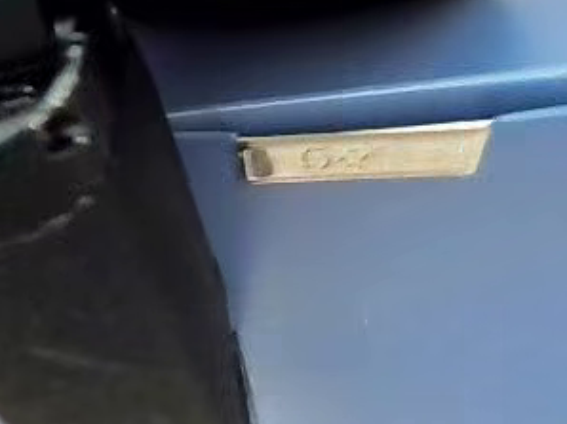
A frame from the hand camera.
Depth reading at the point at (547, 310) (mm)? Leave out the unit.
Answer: 109
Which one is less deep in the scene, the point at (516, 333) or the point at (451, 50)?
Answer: point at (451, 50)
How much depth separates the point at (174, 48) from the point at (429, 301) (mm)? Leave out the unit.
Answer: 24
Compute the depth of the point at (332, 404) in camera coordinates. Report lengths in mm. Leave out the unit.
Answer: 122
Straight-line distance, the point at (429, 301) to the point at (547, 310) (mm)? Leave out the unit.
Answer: 21
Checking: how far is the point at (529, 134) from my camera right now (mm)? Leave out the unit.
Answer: 85
